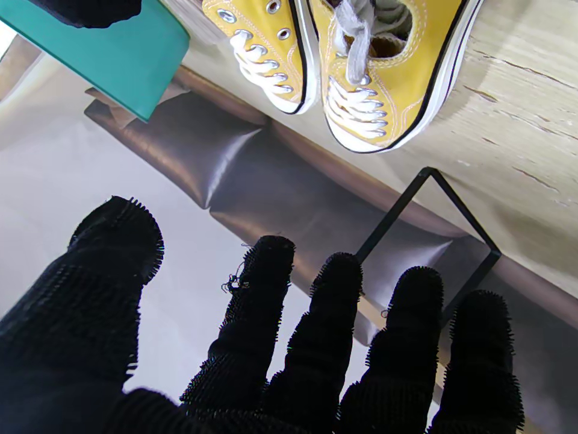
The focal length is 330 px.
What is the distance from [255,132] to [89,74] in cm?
28.3

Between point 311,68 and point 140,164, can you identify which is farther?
point 140,164

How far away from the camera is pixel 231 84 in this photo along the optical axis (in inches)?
24.11

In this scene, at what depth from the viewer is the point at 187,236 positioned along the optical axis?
63.8 cm

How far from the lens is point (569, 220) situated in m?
0.259

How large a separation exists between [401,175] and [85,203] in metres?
0.648

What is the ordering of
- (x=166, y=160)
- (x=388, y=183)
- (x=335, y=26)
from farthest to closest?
(x=166, y=160) > (x=388, y=183) > (x=335, y=26)

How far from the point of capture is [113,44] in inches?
17.18

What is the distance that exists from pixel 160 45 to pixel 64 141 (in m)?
0.432

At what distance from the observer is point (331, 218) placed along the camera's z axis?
0.555 m

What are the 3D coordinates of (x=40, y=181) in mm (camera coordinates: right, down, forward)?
(-566, -81, 743)

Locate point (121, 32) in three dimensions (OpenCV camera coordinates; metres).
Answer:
(-0.219, -0.241, 0.436)

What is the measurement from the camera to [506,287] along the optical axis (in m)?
0.439

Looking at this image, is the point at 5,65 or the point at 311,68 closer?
the point at 311,68

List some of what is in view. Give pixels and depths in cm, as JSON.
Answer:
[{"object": "teal basket", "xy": [100, 60], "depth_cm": 43.7}]

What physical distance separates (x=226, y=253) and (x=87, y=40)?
37.2 cm

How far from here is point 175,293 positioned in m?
0.618

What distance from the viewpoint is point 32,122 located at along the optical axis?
779 mm
